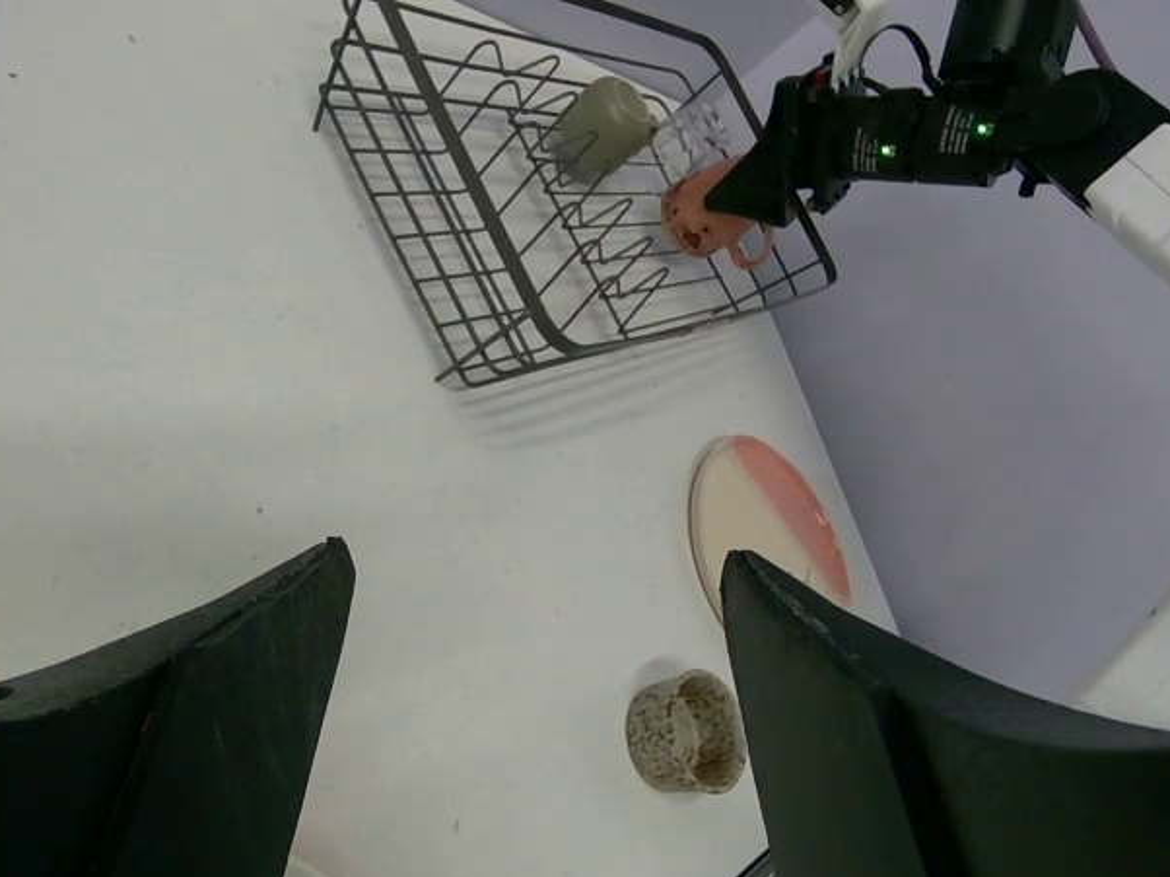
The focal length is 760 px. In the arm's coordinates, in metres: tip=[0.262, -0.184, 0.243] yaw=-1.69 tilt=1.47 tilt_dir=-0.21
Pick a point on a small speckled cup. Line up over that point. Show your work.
Small speckled cup: pixel (704, 734)
Spot straight below the gripper: (165, 741)
Gap right in the image ≈ 0.316 m
Gap up in the image ≈ 0.050 m
Image right, in the arm's axes = (cos(yaw), sin(yaw)) = (cos(-1.69), sin(-1.69)) = (-0.119, -0.993)
Image up, in the arm's axes = (-sin(yaw), cos(yaw)) = (0.993, -0.119)
Move = gap right · image right + gap up · image up = 0.316 · (-0.119, -0.993) + 0.050 · (0.993, -0.119) = (0.012, -0.320) m
Target = tip + move = (0.262, -0.184) + (0.012, -0.320) = (0.274, -0.504) m
Distance to move = √(0.012² + (-0.320)²) = 0.320 m
Lined up already (within 0.02 m)? 0.320 ≥ 0.02, so no
